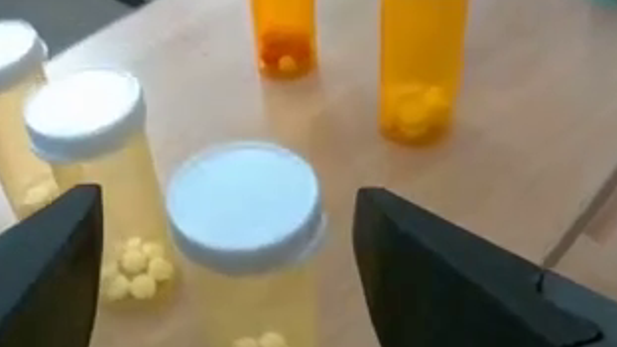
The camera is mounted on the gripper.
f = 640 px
Need the farther of the yellow bottle at (248, 280) and pixel (167, 314) from the camera.
pixel (167, 314)
Need the farther of pixel (80, 195) and pixel (397, 12) from the camera.
pixel (397, 12)
Need the farther of pixel (504, 262) and pixel (165, 236) from the camera.
pixel (165, 236)
Roughly how far is the yellow bottle at (248, 280) from pixel (80, 195) in the actual scene? Roughly is fine.
4 cm
How far does pixel (74, 231) lie from the point of view of this shot? Roughly is fine.
8 cm
How far is pixel (74, 231) from pixel (397, 12)? Roughly is fine.
12 cm
How much distance separates the camera from pixel (10, 302)? Roughly is fine.
6 cm
Give the 3D distance separating pixel (165, 236) and pixel (167, 314). Roughly is fine.
2 cm
